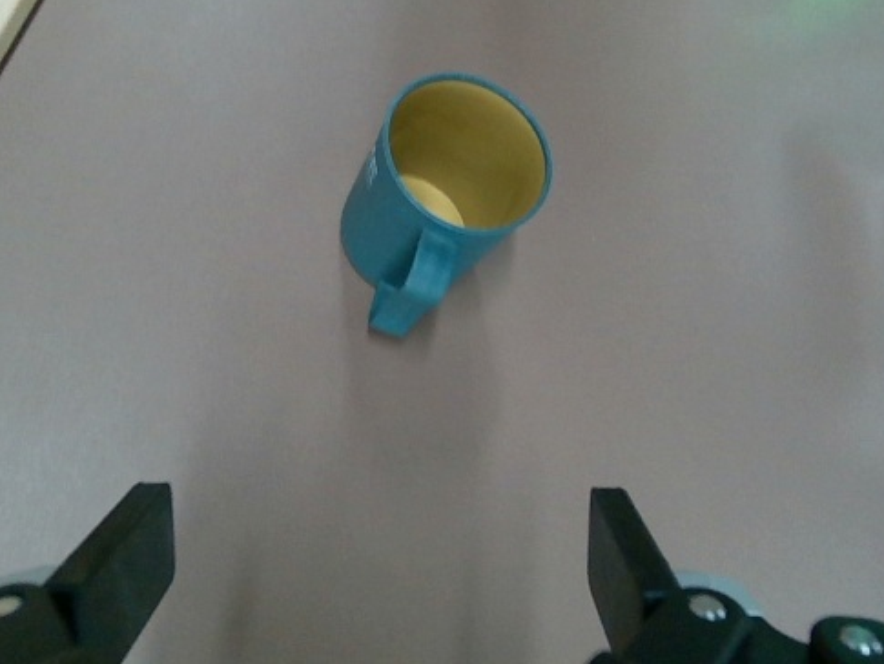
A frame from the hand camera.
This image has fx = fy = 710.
The TCP reaches the cup after a tool-frame translation of 1.0 inches right, 3.0 inches up and 8.5 inches forward.
